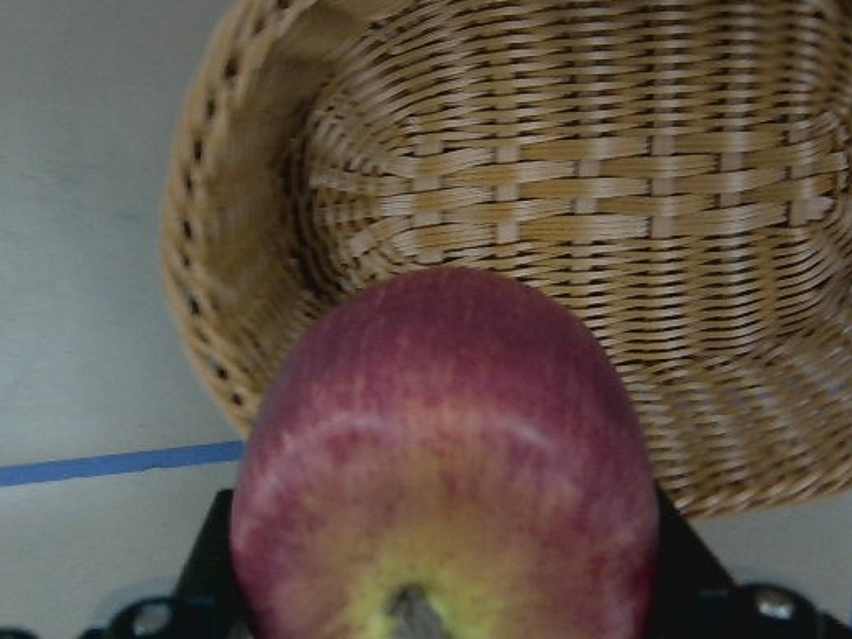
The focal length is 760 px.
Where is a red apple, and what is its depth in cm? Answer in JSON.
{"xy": [446, 465], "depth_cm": 11.3}
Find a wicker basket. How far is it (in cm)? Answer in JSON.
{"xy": [599, 78], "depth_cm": 31.1}
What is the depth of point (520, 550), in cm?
11.3
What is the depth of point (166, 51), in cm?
30.0
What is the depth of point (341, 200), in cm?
31.5
